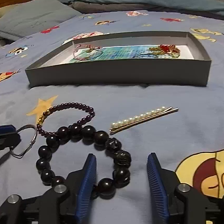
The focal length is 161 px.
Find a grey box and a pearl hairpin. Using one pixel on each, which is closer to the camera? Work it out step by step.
Grey box: at (120, 76), depth ≈ 20.7 cm
Pearl hairpin: at (143, 116), depth ≈ 15.2 cm
Depths: 15.2 < 20.7
Closer to the camera: pearl hairpin
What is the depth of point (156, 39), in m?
0.328
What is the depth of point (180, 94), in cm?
17.7
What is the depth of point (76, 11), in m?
1.091
